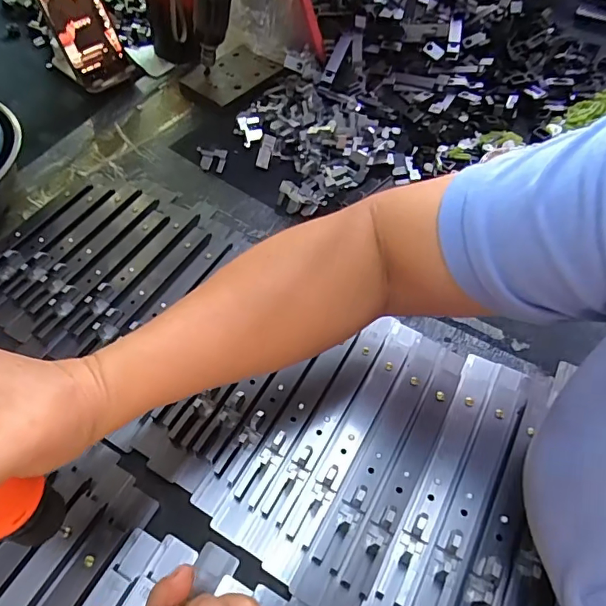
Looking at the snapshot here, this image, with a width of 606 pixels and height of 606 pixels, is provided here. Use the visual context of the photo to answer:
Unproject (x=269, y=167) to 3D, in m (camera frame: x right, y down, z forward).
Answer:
(-0.040, -0.154, 0.542)

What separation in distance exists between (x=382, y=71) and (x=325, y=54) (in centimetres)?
7.6

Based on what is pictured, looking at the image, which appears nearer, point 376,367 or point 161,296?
point 376,367

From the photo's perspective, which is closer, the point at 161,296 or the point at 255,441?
the point at 255,441

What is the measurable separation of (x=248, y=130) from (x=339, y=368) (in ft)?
1.053

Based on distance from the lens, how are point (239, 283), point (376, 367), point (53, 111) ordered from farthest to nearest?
1. point (53, 111)
2. point (376, 367)
3. point (239, 283)

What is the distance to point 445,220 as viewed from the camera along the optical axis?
0.255 metres

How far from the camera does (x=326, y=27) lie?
65.8cm

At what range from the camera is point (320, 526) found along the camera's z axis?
1.018 feet

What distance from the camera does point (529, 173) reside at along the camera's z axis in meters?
0.234

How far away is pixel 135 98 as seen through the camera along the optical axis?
0.634 m

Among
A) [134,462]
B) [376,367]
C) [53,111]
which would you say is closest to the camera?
[134,462]

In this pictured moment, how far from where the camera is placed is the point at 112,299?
0.415 meters

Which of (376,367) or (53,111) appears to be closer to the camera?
(376,367)

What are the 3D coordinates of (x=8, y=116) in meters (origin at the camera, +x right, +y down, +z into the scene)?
(-0.317, -0.200, 0.495)

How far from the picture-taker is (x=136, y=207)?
485 millimetres

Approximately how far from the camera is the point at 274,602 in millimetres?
292

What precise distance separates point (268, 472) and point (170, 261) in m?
0.217

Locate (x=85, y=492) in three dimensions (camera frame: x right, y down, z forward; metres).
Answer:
(-0.154, 0.134, 0.324)

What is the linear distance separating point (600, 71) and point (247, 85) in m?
0.459

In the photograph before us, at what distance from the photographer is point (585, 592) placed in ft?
0.745

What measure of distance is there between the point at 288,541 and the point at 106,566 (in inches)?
4.60
